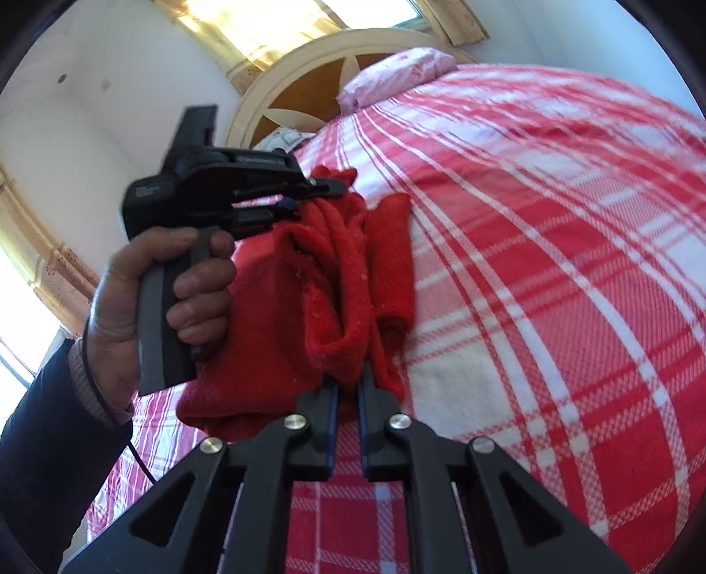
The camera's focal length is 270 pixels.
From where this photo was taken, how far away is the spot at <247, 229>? Approximately 22.3cm.
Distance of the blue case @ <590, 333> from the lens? Can't see any blue case.
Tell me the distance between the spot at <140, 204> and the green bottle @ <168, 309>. No green bottle in this image.
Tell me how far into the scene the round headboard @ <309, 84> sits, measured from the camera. Approximately 121.9cm.
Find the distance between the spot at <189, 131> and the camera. Approximately 14.0cm.
